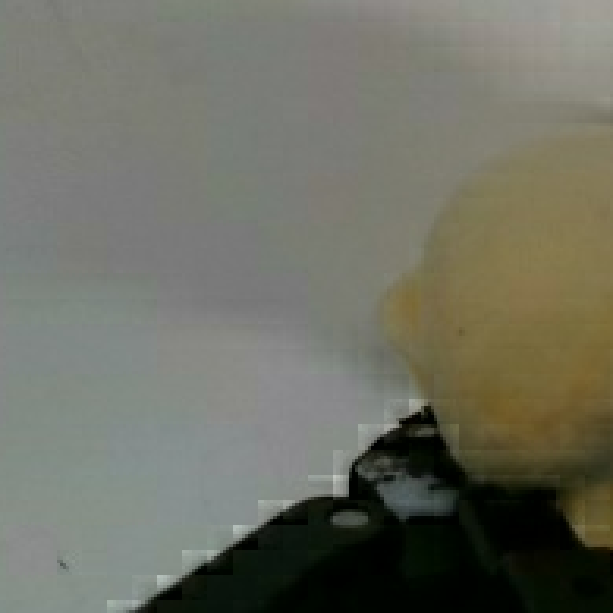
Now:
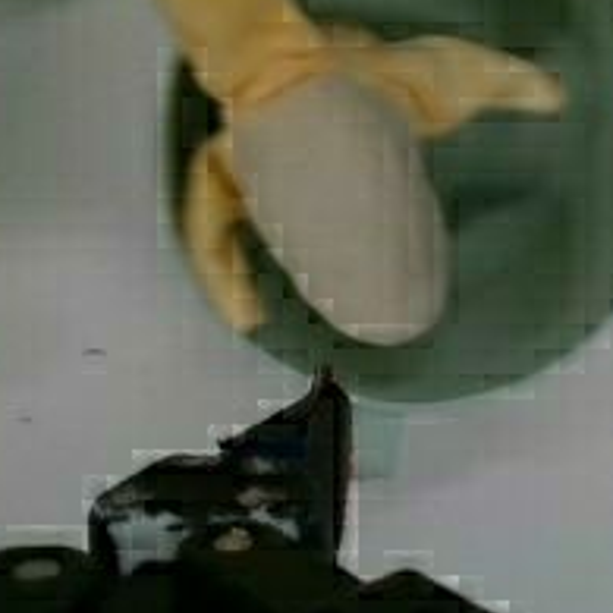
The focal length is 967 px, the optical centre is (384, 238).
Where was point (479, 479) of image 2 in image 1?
out of view
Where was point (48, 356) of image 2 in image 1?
out of view
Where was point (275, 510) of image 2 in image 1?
on the gripper
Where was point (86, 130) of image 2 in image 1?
out of view
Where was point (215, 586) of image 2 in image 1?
on the gripper
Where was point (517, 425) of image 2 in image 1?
out of view
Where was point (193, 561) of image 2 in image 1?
on the gripper
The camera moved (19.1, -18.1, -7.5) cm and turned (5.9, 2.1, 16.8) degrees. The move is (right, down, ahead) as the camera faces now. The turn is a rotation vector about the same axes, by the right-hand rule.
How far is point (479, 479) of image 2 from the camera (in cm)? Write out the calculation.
In image 1: out of view, so can't triangulate
Depth by eye ≈ 32.2 cm
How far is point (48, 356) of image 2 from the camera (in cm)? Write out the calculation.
In image 1: out of view, so can't triangulate
Depth by eye ≈ 31.1 cm
